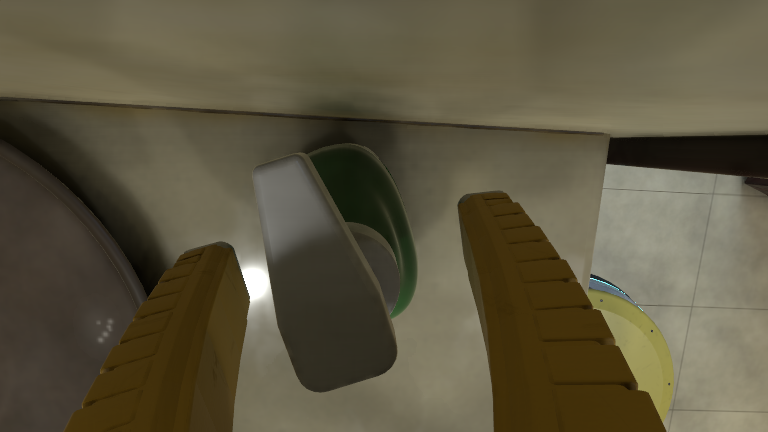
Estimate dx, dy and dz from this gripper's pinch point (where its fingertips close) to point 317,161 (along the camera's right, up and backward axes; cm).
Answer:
(-1.2, 3.5, 0.6)

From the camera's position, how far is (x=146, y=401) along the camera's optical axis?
84 mm

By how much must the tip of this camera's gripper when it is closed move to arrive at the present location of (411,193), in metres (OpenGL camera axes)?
(0.029, 0.028, -0.081)

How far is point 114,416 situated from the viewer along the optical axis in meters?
0.080

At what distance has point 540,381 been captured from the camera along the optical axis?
0.233ft

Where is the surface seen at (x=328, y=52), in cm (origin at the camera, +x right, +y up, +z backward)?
(-0.9, 2.5, -6.5)

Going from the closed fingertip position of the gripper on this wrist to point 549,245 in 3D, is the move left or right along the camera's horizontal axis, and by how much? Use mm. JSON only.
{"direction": "right", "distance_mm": 57}

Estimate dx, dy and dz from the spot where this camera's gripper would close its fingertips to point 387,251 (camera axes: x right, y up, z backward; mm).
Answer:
(14, 5, 50)

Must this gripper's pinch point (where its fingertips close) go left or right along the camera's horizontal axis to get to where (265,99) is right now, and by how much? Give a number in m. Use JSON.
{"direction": "left", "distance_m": 0.030}

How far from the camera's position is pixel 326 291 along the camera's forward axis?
8.4 cm

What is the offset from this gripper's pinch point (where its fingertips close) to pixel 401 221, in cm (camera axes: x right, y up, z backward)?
(2.0, 1.3, 0.2)

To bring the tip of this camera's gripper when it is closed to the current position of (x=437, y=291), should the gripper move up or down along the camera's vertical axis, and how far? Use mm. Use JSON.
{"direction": "down", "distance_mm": 31}

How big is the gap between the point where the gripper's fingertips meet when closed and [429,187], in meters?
0.095

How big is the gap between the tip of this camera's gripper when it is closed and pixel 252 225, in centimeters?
10.3

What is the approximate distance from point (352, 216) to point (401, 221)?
2.8cm

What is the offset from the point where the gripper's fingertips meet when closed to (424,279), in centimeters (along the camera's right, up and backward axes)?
(3.7, -2.4, -9.0)

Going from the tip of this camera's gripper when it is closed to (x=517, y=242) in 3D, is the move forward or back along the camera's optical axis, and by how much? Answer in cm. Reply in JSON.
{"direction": "back", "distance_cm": 4.9}

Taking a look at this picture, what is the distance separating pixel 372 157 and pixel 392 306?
0.070m

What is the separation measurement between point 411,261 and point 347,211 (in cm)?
3.8

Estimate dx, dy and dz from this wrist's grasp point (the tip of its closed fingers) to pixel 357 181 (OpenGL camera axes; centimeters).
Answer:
(0.3, 2.7, 1.3)
